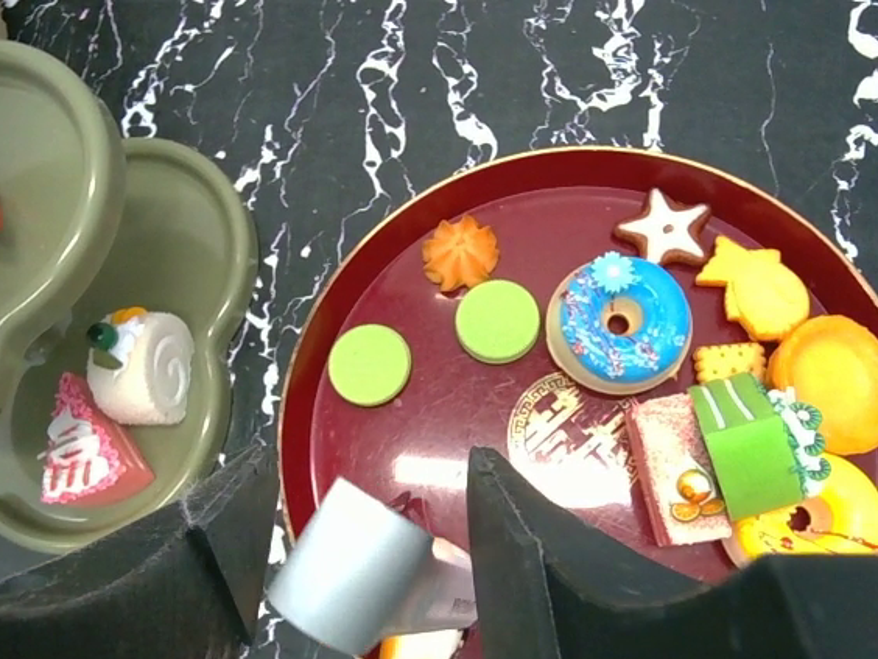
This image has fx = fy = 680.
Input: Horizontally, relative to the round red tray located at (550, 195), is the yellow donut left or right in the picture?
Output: Right.
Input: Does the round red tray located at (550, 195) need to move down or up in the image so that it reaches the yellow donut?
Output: Down.
